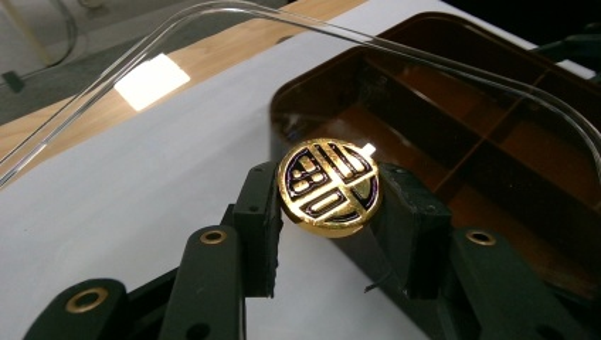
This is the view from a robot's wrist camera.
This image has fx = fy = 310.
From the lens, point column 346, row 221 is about 8.8 centimeters away.
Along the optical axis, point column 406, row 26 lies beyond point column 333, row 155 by 20.9 centimeters.
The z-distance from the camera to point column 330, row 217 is 8.8 centimeters.
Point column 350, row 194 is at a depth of 9.2 centimeters.
